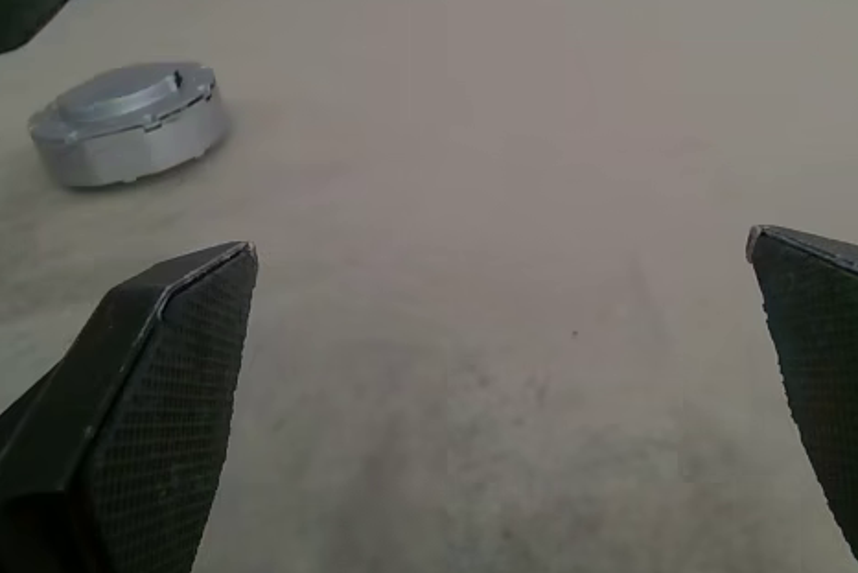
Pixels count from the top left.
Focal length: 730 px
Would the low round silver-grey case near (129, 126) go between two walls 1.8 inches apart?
No

